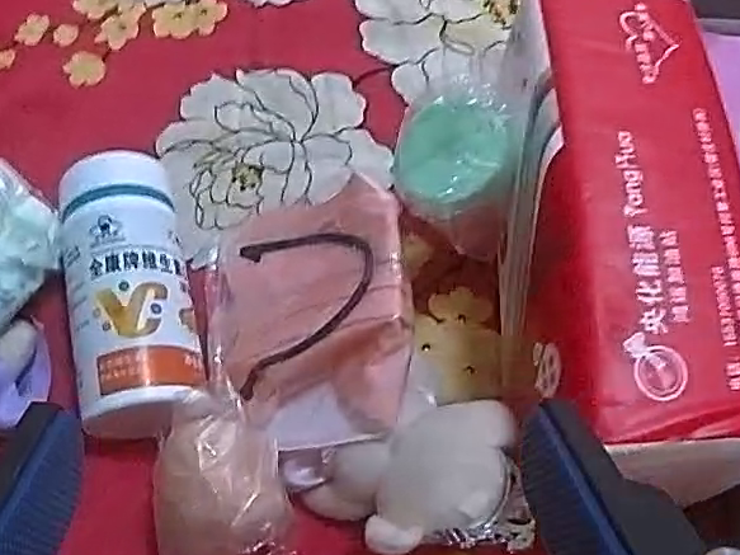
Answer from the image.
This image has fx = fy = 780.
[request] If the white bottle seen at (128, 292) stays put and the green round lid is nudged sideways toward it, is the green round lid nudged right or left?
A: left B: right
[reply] A: left
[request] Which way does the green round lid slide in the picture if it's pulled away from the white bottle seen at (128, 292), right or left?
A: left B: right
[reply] B: right
